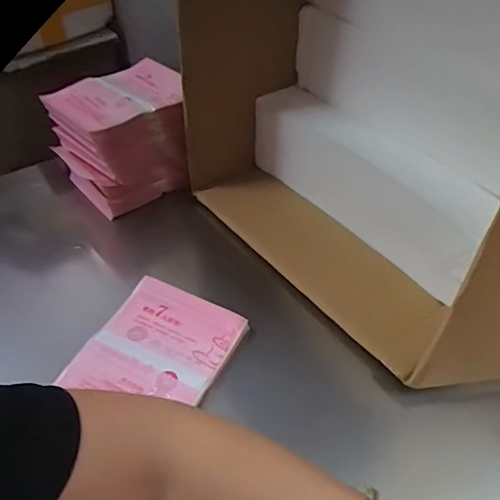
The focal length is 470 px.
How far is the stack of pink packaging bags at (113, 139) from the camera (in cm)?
62.7
